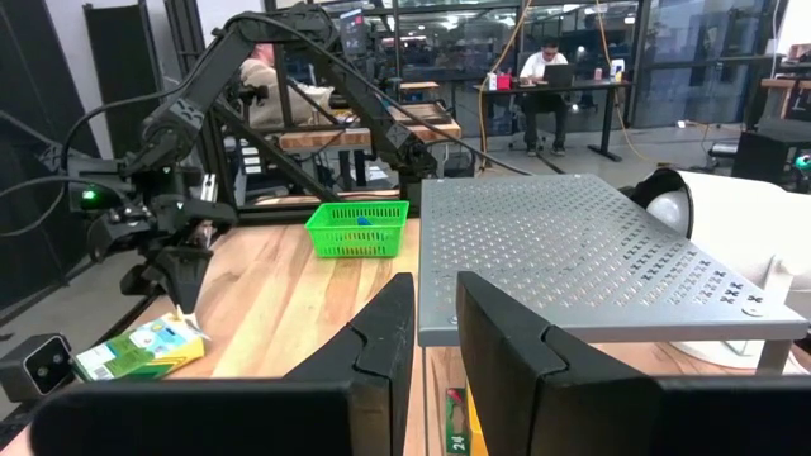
is the green basket thinner than 30 centimetres across
(A) Yes
(B) No
Answer:
(A) Yes
Is it the green basket or the green-and-yellow cardboard crayon box that's closer to the camera?
(A) the green-and-yellow cardboard crayon box
(B) the green basket
Answer:
(A) the green-and-yellow cardboard crayon box
Please determine how far apart the green basket at (345, 240) and the green-and-yellow cardboard crayon box at (156, 347) are.
(A) 13.7 centimetres
(B) 28.3 centimetres
Answer:
(B) 28.3 centimetres
